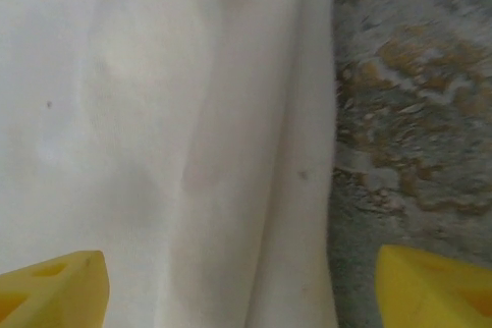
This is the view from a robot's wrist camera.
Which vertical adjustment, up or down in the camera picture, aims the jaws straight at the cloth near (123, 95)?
up
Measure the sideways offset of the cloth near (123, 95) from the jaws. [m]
left 0.039 metres
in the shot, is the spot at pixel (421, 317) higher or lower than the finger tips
lower
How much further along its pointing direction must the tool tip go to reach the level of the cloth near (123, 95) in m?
0.054 metres
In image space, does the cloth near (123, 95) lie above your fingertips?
yes
